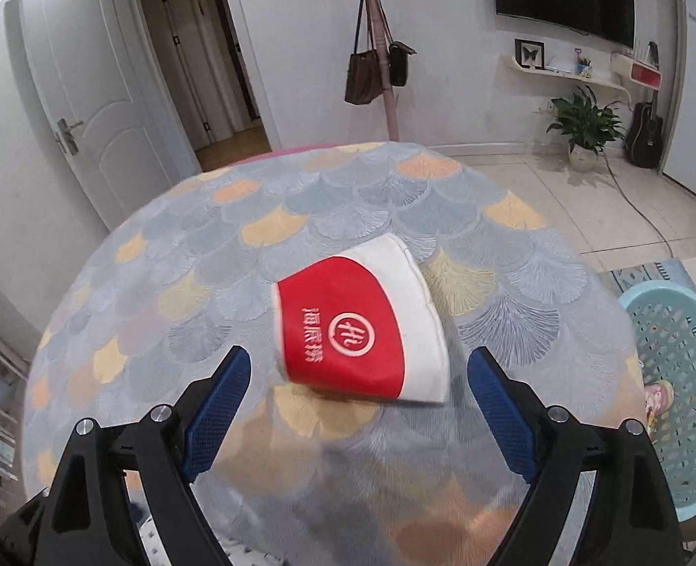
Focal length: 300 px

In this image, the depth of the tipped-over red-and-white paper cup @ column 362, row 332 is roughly 126 mm.
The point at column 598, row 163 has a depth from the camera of 1383 mm.
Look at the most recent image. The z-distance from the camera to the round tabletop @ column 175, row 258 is 247 mm.
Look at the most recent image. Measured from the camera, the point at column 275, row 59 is 1232 mm away.
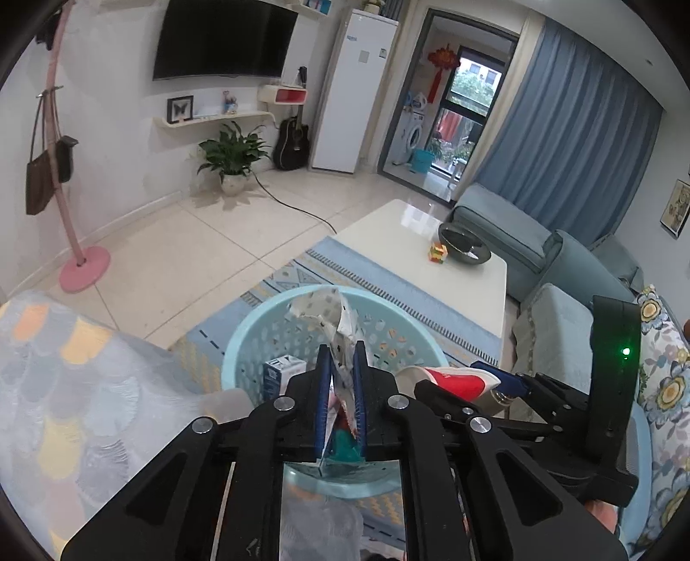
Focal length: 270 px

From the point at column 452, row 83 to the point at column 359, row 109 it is 2139 mm.
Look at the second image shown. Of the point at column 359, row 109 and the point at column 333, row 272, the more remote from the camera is the point at column 359, row 109.
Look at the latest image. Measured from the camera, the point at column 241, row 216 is 1565 mm away.
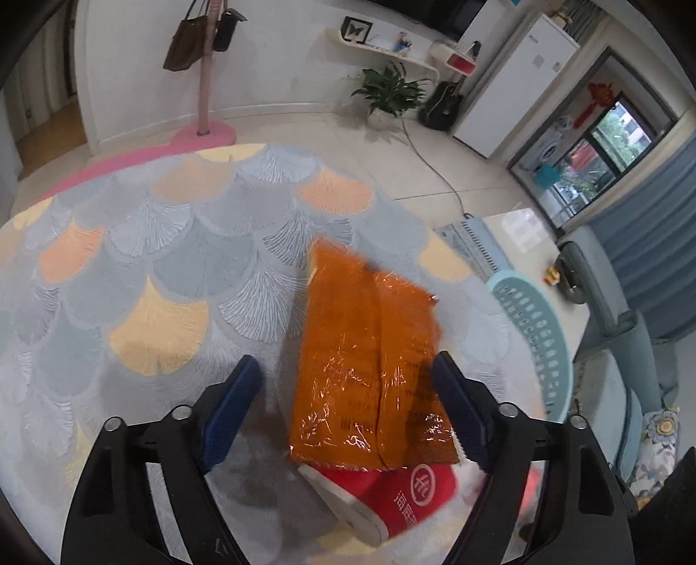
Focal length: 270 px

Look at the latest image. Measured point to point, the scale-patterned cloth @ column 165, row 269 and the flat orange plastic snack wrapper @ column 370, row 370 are 114 mm apart.
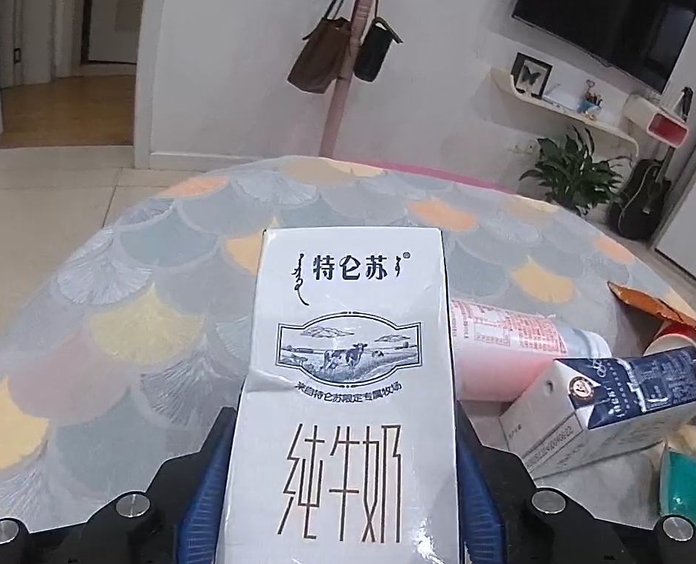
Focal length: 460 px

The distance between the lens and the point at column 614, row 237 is 2329 mm.
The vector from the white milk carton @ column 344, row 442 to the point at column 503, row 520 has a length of 38 mm.
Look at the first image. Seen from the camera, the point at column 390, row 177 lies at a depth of 249 mm.
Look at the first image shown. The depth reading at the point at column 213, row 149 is 2609 mm.
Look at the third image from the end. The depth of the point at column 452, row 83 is 2819 mm.
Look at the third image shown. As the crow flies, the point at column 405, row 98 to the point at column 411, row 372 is 1853 mm.
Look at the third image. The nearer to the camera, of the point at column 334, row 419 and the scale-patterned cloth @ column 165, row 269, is the point at column 334, row 419.
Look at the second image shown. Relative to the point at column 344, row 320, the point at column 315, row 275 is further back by 624 mm.
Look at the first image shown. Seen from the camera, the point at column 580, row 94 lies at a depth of 1157 mm.
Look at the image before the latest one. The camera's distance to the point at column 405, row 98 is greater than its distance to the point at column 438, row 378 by 1299 mm.
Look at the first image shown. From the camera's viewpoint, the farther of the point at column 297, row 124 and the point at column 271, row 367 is the point at column 297, row 124.
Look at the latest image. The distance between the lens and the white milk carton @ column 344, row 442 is 94 mm.
